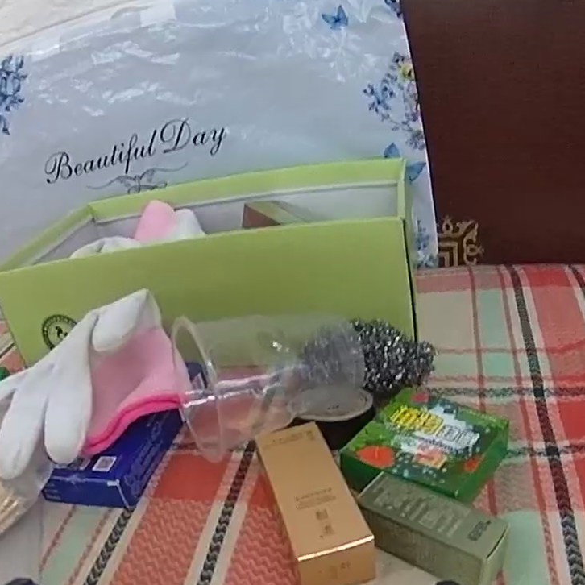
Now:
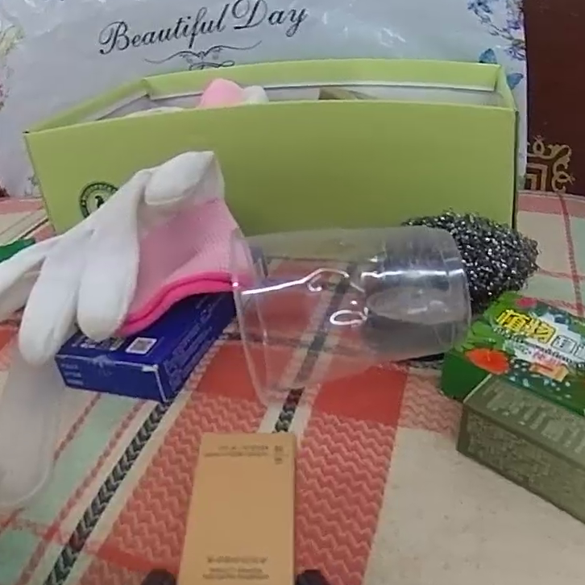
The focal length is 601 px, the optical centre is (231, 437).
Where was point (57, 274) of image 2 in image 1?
[25, 403]
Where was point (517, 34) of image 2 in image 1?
[416, 125]
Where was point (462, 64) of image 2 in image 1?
[368, 162]
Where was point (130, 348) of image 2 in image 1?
[96, 467]
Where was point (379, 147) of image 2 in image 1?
[289, 266]
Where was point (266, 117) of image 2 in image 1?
[194, 250]
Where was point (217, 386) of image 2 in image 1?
[169, 491]
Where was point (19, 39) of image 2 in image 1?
out of view
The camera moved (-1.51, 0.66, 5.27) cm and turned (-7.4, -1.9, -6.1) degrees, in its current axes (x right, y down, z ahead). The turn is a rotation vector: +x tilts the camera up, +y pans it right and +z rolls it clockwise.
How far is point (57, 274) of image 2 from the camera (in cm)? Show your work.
In image 1: (25, 403)
Lens distortion: too large to triangulate
Estimated depth ≈ 25.1 cm
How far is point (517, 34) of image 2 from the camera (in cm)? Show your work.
In image 1: (416, 125)
Lens distortion: too large to triangulate
Estimated depth ≈ 30.6 cm
